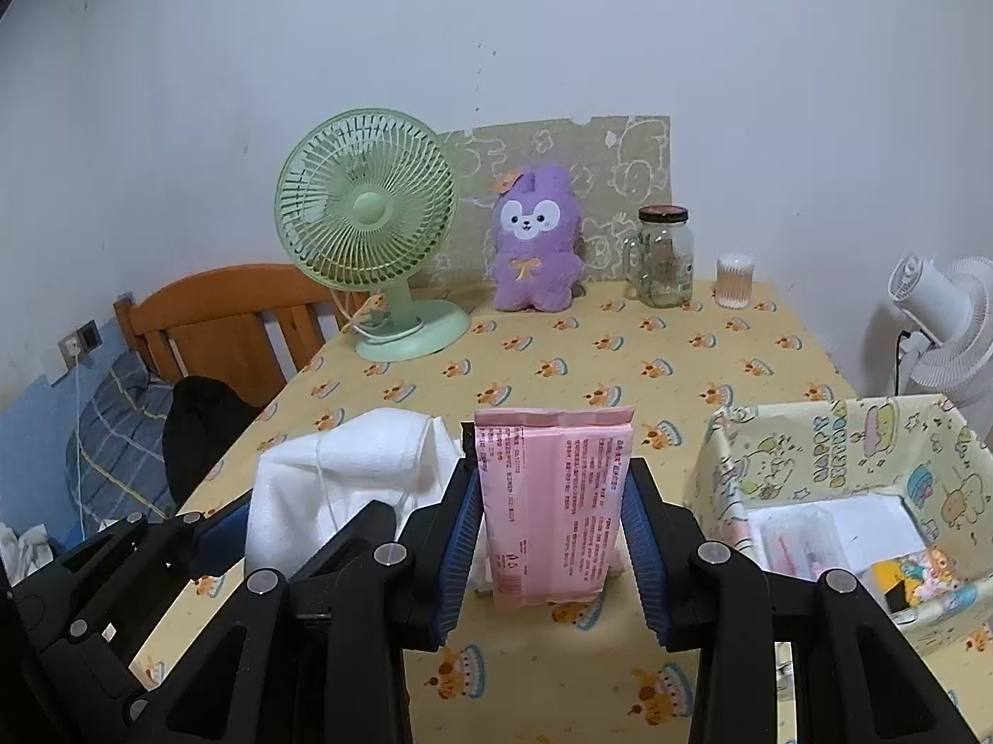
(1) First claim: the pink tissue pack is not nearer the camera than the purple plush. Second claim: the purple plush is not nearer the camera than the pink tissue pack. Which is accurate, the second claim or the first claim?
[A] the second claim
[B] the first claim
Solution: A
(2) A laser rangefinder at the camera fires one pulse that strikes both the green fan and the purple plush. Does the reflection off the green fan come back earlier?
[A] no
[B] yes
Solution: B
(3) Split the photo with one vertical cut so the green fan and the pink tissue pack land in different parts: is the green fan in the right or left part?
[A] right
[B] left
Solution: B
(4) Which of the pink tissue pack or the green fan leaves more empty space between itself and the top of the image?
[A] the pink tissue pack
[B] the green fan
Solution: A
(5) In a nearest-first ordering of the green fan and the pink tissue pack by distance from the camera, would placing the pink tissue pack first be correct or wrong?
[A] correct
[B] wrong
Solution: A
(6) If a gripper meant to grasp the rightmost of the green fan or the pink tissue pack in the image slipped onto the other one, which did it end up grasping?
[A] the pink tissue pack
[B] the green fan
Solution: B
